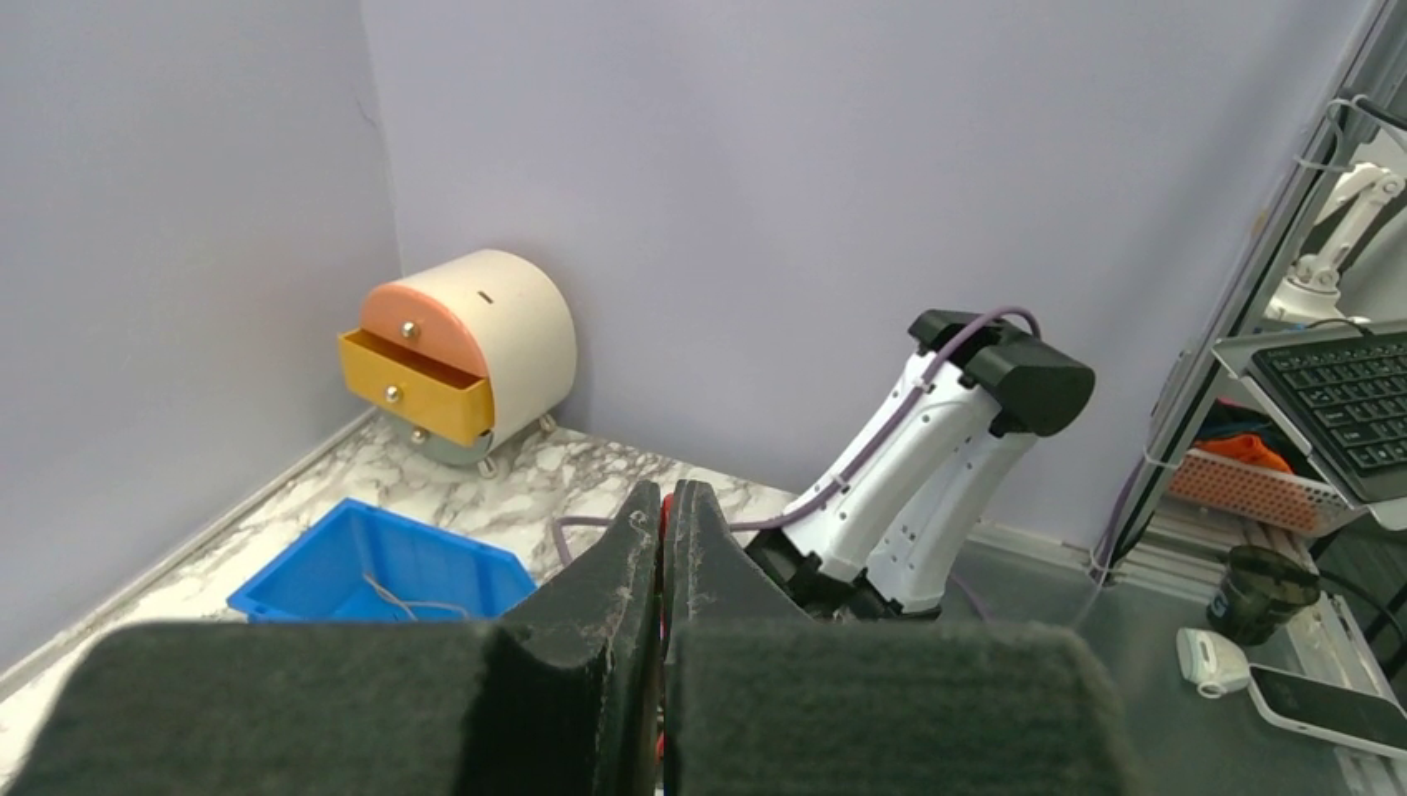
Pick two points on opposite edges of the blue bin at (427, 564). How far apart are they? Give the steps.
True size: about 22.9 cm
Opposite edges: (272, 560), (518, 560)
Apparent size = 518 - 272 = 246 px
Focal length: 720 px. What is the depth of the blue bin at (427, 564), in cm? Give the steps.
Depth = focal length * true size / apparent size = 720 * 22.9 / 246 = 67.0 cm
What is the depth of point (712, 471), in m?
1.026
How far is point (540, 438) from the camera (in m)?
1.045
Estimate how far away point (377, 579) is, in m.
0.781
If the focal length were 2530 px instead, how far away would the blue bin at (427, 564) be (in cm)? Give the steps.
Depth = focal length * true size / apparent size = 2530 * 22.9 / 246 = 235.5 cm
